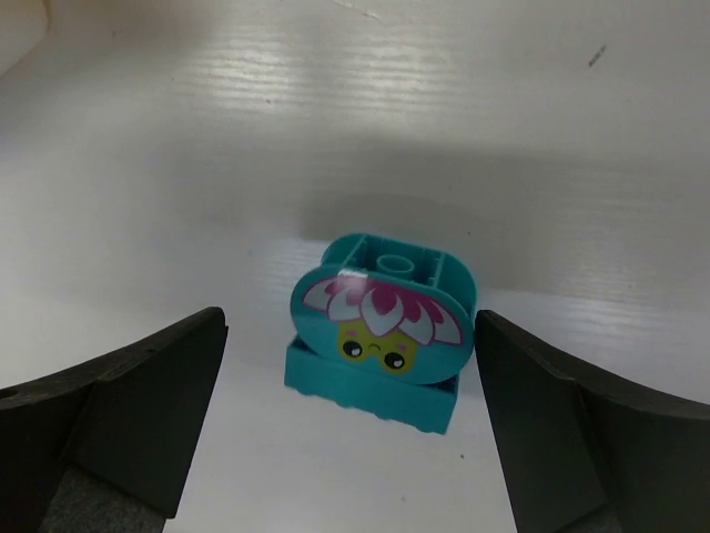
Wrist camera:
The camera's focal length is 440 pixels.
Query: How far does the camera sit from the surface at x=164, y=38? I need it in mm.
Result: 156 mm
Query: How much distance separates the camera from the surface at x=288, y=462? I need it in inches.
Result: 9.2 in
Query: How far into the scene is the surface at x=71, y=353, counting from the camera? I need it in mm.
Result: 245 mm
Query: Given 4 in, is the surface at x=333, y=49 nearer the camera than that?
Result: no
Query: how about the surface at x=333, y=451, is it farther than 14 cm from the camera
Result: yes
